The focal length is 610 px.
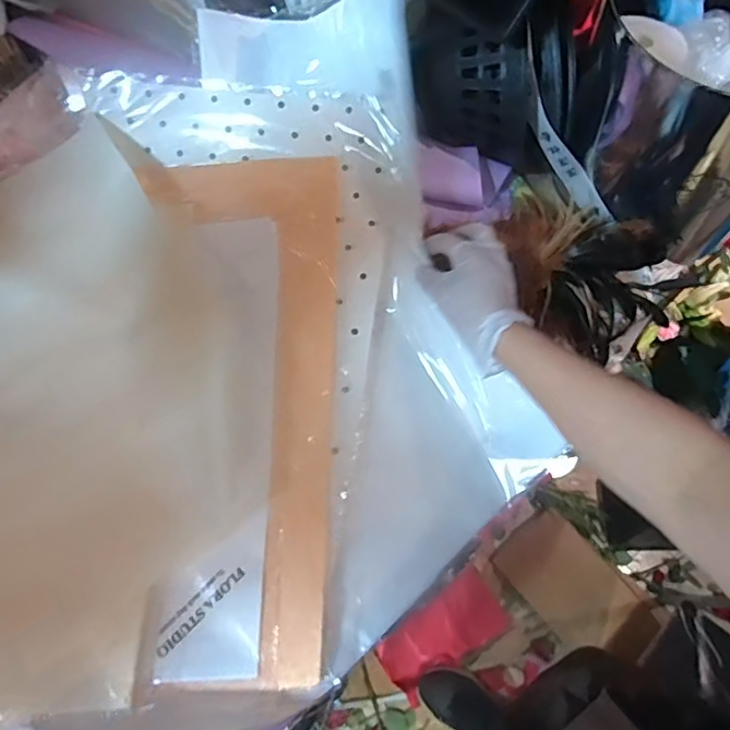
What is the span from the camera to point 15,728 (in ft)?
1.576

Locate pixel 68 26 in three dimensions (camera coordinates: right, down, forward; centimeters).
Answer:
(-33.2, -38.2, 69.4)

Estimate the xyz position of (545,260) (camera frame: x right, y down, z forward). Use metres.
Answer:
(0.188, -0.109, 0.614)

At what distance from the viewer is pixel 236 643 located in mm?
529

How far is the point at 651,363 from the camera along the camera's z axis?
1462mm

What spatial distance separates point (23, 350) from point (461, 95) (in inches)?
19.91

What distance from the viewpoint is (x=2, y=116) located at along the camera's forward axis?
0.739 m

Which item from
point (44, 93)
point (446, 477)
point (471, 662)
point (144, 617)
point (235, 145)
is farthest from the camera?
point (471, 662)

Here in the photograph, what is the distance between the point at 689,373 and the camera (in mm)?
1361

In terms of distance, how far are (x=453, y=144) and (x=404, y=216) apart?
0.360 feet

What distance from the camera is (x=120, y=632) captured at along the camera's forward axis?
522mm

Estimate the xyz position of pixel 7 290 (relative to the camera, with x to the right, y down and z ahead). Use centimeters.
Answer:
(-36.0, -7.7, 64.8)

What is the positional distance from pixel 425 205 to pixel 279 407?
0.253 m

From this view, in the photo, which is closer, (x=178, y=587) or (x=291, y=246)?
(x=178, y=587)

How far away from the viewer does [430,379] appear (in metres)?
0.613

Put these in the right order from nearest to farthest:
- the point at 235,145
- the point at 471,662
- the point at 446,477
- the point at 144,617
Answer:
the point at 144,617 → the point at 446,477 → the point at 235,145 → the point at 471,662

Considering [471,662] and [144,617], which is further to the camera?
[471,662]

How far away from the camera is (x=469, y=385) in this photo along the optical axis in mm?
607

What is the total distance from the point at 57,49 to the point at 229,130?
8.45 inches

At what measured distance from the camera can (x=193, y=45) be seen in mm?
666

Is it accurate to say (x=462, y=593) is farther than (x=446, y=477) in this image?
Yes

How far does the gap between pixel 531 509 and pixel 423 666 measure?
0.389m

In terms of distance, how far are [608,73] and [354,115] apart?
260 millimetres
